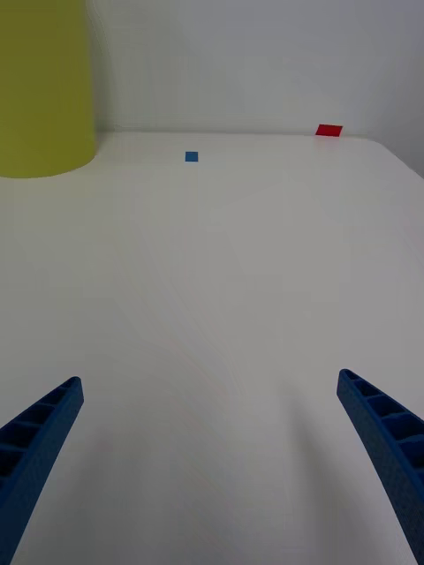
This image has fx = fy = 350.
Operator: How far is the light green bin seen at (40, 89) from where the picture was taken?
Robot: around 0.376 metres
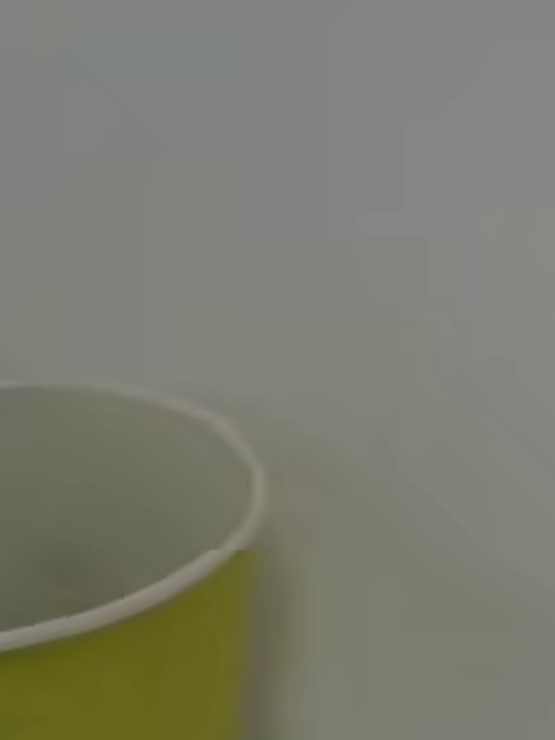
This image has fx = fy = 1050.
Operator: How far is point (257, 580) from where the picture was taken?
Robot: around 0.489 metres
